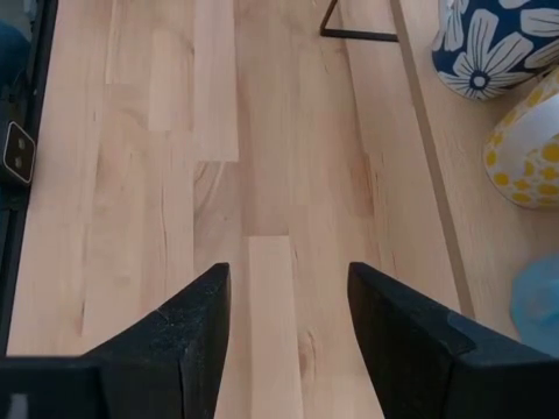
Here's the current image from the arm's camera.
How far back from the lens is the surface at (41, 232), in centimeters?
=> 32.7 centimeters.
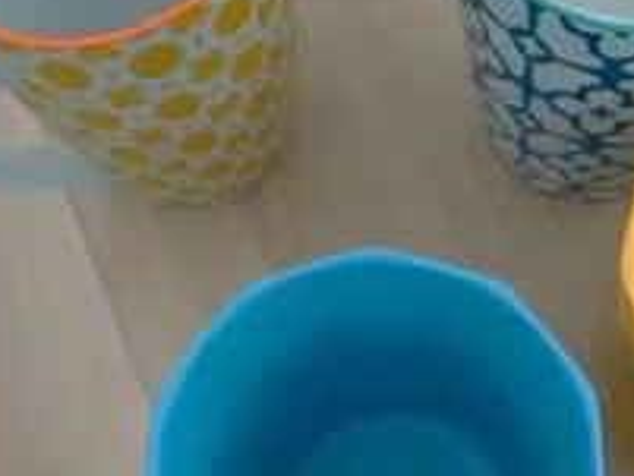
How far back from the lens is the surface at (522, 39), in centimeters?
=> 24.1 centimeters.
